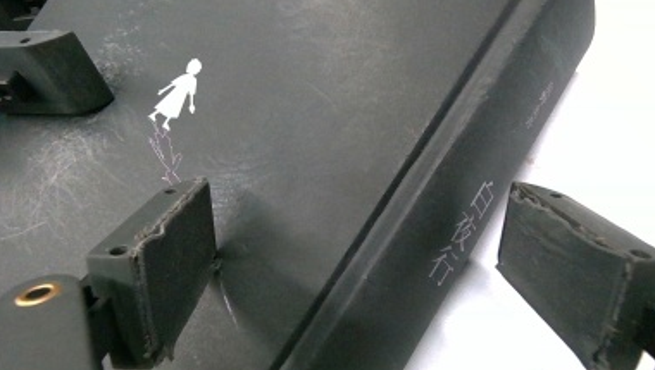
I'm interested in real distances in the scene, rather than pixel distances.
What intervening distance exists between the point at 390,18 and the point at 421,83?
23 millimetres

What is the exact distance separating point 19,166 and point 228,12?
88mm

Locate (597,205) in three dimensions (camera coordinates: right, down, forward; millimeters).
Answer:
(81, 6, 111)

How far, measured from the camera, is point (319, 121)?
9.8 cm

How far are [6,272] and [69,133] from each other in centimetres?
4.4

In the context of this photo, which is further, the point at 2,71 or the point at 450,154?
the point at 2,71

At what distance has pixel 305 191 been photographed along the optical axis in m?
0.091

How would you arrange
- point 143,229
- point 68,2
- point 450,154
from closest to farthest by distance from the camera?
point 143,229
point 450,154
point 68,2

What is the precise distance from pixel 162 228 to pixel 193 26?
83 millimetres

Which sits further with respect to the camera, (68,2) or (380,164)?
(68,2)

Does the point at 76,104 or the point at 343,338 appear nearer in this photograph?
the point at 343,338

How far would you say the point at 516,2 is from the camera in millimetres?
95

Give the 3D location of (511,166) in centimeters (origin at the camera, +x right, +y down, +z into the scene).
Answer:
(5.2, -0.5, 10.6)

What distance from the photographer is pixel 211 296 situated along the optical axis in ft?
0.291

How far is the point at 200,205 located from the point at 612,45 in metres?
0.164

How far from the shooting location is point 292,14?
11.2 cm

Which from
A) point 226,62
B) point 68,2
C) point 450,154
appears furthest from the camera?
point 68,2

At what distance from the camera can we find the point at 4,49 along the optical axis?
0.105 m

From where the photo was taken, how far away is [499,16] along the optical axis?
0.095 metres

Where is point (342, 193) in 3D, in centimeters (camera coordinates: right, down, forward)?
(0.3, 0.2, 8.8)

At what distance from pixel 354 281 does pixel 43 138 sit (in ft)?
0.391

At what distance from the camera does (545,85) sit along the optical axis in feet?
0.355

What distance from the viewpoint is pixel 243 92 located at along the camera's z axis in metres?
0.107
